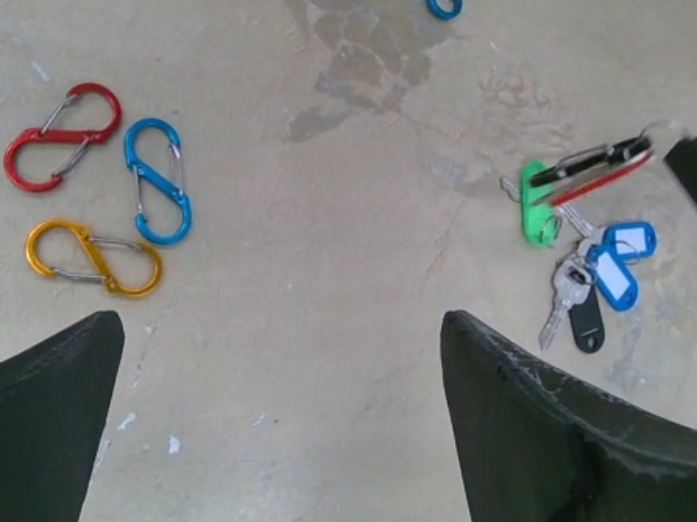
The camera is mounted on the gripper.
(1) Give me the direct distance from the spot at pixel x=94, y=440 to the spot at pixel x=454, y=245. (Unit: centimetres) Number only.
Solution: 22.3
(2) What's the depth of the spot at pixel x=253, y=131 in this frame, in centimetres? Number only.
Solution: 26.5
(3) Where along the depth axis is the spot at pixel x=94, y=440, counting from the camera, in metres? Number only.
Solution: 0.128
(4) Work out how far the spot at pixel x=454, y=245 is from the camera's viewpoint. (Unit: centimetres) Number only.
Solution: 31.8
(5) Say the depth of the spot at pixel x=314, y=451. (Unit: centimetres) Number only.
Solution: 27.6
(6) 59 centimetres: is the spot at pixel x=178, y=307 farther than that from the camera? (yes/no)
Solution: No.
